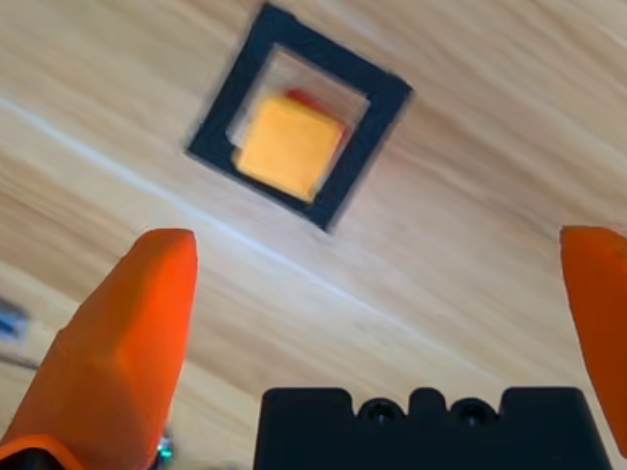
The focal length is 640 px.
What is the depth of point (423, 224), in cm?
39.4
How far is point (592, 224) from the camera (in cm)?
39.3
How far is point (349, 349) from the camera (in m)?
0.410
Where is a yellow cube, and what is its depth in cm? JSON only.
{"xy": [292, 140], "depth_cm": 30.5}
